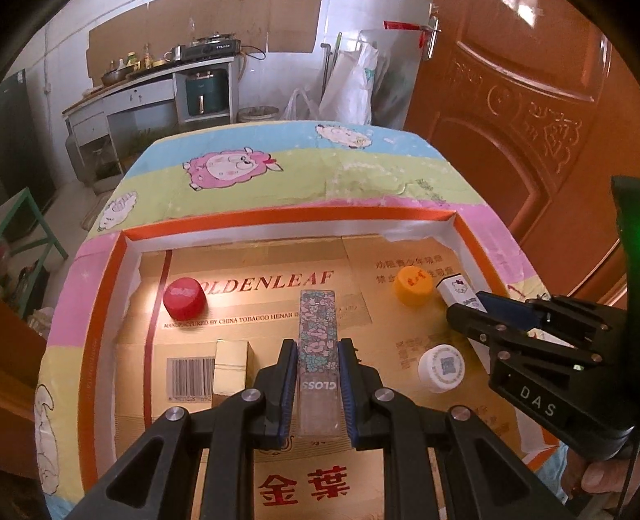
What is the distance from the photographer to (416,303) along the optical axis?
0.169 meters

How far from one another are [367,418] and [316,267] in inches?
5.12

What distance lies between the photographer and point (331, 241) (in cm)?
20.7

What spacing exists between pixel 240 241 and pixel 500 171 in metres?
0.633

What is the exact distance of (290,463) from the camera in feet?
0.332

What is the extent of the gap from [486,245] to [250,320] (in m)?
0.259

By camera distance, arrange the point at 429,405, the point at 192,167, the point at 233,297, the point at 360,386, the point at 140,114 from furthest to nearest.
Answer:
the point at 140,114 > the point at 192,167 > the point at 233,297 > the point at 429,405 > the point at 360,386

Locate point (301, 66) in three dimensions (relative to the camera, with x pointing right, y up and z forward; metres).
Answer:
(-0.131, 1.396, 1.413)

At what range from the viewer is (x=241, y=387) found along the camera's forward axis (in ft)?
0.358

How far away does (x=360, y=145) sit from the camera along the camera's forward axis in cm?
36.4

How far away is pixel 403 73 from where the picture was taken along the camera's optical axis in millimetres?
1075

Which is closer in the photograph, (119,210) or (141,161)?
(119,210)

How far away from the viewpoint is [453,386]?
0.124 meters

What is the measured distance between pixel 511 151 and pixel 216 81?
1.485m

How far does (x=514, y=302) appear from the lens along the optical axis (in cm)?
13.4

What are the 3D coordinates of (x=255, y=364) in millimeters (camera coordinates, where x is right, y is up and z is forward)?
(-38, -60, 134)

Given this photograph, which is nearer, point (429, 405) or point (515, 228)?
point (429, 405)

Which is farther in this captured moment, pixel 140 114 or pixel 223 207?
pixel 140 114

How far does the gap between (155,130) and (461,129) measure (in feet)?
5.906

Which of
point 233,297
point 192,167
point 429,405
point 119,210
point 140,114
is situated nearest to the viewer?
point 429,405

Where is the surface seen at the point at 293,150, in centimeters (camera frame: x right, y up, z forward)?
(-3.7, 15.4, 32.8)

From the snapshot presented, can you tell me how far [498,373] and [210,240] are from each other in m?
0.208

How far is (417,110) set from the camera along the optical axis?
76.2cm
